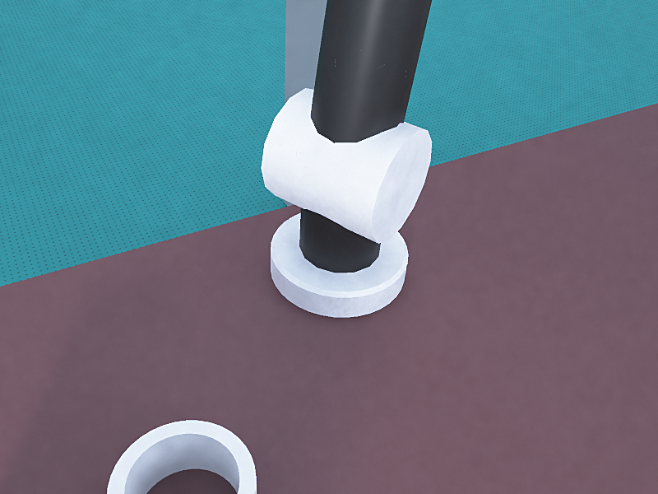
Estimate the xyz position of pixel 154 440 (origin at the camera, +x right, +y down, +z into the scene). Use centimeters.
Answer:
(-12.4, 13.7, 44.9)

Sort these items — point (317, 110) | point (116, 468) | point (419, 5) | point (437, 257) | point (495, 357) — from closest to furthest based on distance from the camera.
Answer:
point (116, 468) < point (419, 5) < point (317, 110) < point (495, 357) < point (437, 257)

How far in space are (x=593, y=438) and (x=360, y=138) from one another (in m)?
0.316

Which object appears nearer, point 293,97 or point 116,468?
point 116,468

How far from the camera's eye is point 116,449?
1.619 ft

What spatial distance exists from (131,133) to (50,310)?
83.31 inches

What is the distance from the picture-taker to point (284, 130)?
54.7 centimetres

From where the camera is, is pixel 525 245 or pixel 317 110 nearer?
pixel 317 110

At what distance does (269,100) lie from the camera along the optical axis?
2858 millimetres

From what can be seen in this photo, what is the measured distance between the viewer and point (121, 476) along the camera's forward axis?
0.426 meters

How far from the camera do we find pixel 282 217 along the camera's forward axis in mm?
727

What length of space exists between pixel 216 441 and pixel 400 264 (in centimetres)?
26.0

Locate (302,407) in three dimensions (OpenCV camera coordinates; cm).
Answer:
(-2.3, 13.6, 53.3)

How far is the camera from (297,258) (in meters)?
0.623

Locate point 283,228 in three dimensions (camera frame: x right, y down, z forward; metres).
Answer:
(-0.047, -0.019, 0.657)

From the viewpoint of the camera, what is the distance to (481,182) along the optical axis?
807mm

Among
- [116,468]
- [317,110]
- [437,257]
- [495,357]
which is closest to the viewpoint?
[116,468]

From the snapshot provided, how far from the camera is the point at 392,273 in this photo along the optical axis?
2.017ft

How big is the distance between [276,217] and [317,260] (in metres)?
0.135

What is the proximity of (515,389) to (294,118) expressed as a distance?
308 mm

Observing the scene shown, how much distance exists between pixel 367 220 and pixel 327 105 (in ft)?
0.326

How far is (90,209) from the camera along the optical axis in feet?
7.181

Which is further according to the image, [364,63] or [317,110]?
[317,110]
